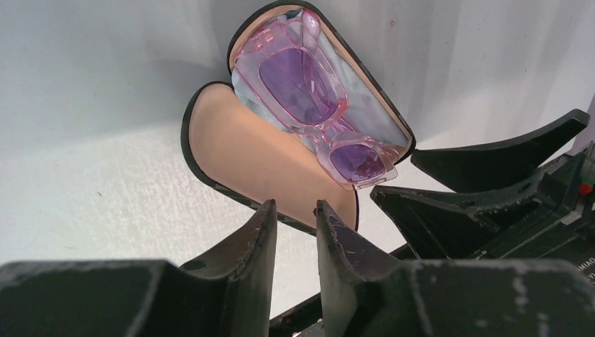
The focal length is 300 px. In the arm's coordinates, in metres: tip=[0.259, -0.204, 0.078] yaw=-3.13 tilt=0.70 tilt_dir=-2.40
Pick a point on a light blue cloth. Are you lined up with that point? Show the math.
Light blue cloth: pixel (366, 114)
Where the gripper would land, going straight down: (257, 173)
Error right in the picture ~ 0.068 m
Error up in the picture ~ 0.031 m
Picture right, in the arm's axes = (cos(yaw), sin(yaw)) = (cos(-3.13), sin(-3.13)) = (-1.000, -0.012)
Picture up, in the arm's axes = (-sin(yaw), cos(yaw)) = (0.012, -1.000)
Move = error right * picture right + error up * picture up = 0.068 * (-1.000, -0.012) + 0.031 * (0.012, -1.000) = (-0.068, -0.032) m
Target = tip + move = (0.259, -0.204) + (-0.068, -0.032) = (0.191, -0.236) m
Distance to move = sqrt((-0.068)**2 + (-0.032)**2) = 0.075 m
Lined up (within 0.02 m)? 0.075 >= 0.02, so no
